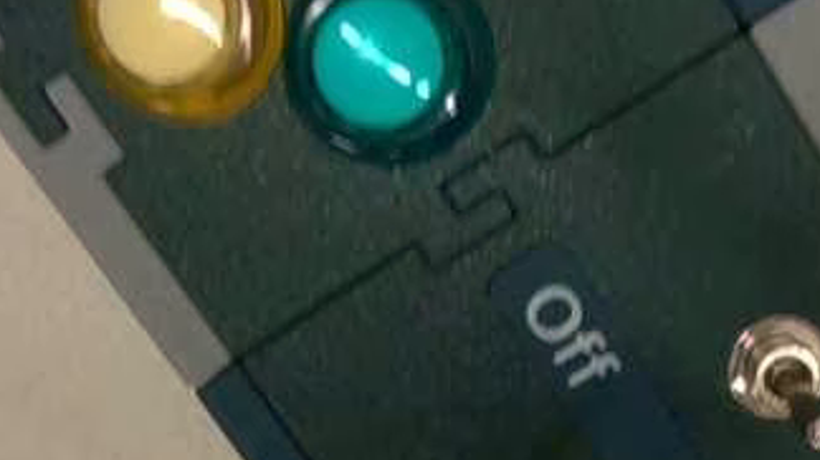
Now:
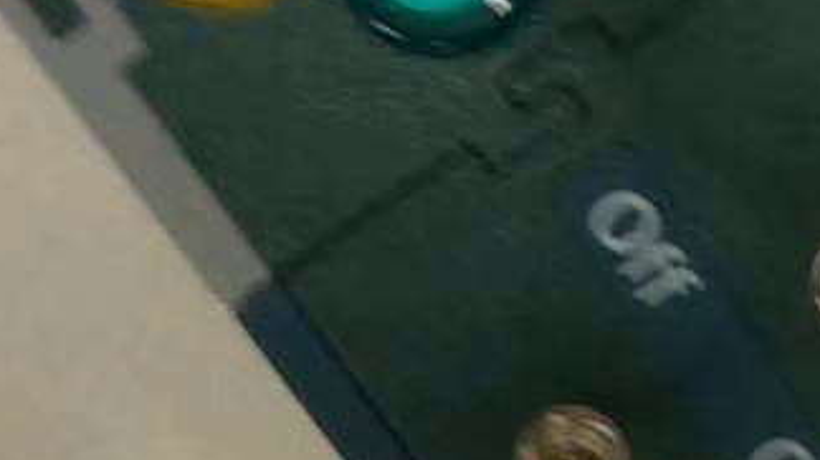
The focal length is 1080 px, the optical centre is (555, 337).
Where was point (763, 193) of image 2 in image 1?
[677, 288]
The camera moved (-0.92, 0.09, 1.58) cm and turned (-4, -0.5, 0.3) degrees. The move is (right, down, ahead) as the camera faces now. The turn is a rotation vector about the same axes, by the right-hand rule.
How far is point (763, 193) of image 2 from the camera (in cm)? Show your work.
Match in image 1: (677, 288)
Lens distortion: small
Corrected for the turn = (677, 288) rotated by (4, 0.5, -0.3) degrees = (687, 211)
Shift in x = 687 - 763 = -76 px
Pixels from centre = 687 - 555 = 132 px
Depth = (focal length * move right - pixels from centre * move ahead) / shift = (1080 * (-0.92) - 132 * 1.58) / (-76) = (-993.6 - 208.56) / (-76) = -1202.16 / (-76) = 15.8 cm
